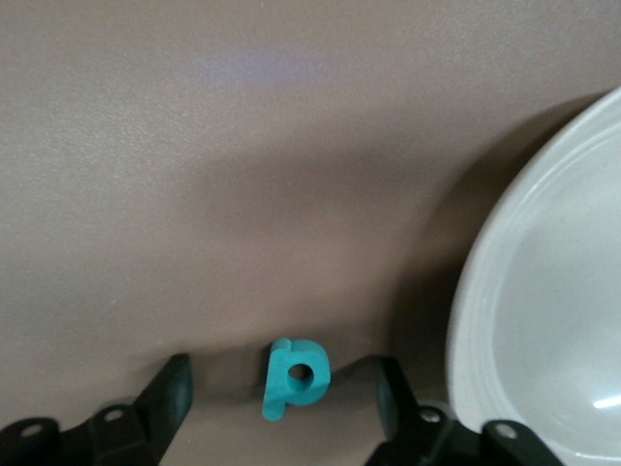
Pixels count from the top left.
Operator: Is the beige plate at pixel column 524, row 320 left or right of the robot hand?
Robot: right
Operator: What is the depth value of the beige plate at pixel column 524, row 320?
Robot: 15 centimeters
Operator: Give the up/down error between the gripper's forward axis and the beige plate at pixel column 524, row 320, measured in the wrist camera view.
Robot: up by 3 centimeters
